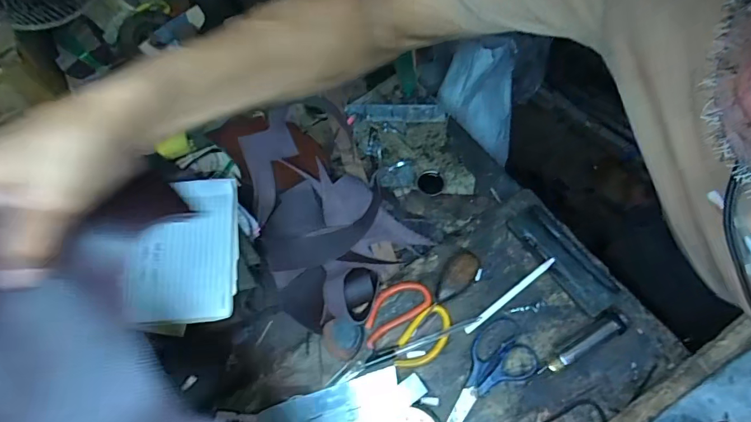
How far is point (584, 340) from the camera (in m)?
0.482
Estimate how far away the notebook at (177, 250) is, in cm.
44.7
